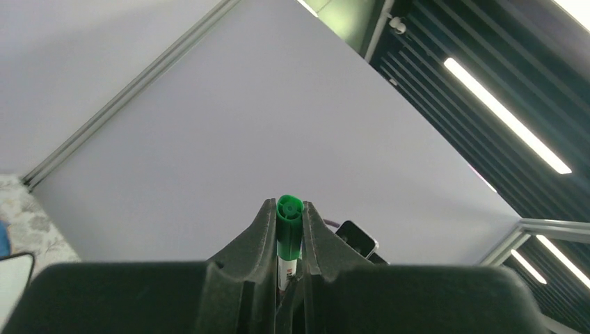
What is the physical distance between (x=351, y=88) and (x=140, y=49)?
23.46 inches

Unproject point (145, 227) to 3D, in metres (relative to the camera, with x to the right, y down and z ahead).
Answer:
(-0.432, 0.163, 0.849)

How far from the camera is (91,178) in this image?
875mm

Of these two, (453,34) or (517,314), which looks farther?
(453,34)

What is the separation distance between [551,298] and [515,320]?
512.5 cm

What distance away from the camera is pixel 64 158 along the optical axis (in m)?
0.881

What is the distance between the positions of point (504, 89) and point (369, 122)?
78.39 inches

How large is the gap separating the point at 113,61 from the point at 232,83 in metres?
0.312

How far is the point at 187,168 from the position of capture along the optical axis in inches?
34.03

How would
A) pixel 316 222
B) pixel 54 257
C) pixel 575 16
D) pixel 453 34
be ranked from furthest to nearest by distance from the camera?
1. pixel 453 34
2. pixel 575 16
3. pixel 54 257
4. pixel 316 222

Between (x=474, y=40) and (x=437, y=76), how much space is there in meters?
0.521

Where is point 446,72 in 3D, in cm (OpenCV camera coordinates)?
(128.5, -83.6, 254.5)

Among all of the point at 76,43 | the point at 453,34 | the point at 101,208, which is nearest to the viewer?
the point at 76,43

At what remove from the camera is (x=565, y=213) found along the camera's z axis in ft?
8.690

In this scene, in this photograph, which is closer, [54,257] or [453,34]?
[54,257]

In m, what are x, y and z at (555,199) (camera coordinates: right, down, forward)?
(2.367, 0.266, 2.700)

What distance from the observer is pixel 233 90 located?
88.5 cm

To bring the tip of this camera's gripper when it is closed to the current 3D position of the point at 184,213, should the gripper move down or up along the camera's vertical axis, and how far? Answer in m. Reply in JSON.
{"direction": "down", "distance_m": 0.104}

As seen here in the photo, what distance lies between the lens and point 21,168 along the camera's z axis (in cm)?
82.8

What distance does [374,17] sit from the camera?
2.388 m

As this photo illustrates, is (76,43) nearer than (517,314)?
No

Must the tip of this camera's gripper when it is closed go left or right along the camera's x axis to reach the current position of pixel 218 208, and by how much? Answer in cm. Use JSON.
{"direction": "left", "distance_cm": 21.7}

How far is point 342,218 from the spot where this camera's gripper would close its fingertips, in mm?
696

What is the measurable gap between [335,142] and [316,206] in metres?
0.187

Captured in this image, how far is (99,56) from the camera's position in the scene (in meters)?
0.739

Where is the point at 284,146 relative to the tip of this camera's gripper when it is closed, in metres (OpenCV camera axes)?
(-0.031, -0.086, 0.707)

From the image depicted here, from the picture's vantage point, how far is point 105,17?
0.675m
